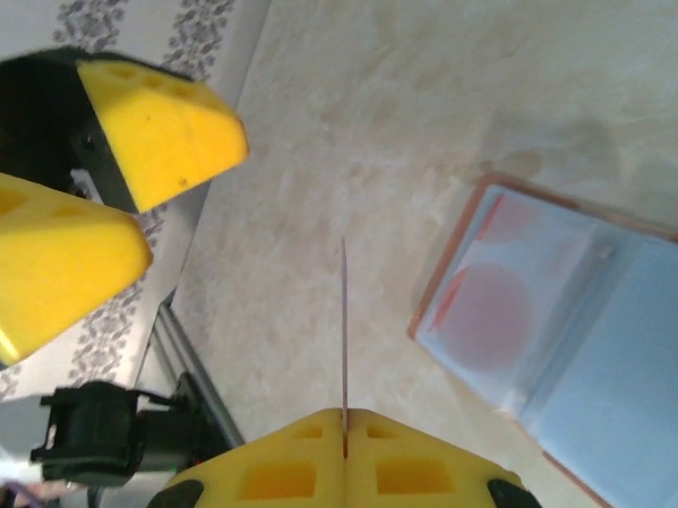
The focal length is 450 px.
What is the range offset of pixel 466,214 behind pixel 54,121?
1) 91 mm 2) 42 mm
1
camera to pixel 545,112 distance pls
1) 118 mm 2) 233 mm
2
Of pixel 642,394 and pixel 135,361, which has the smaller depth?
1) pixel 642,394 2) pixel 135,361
1
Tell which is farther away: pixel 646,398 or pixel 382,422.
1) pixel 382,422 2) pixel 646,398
2
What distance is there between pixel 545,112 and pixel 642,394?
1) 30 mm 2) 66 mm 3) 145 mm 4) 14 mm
3
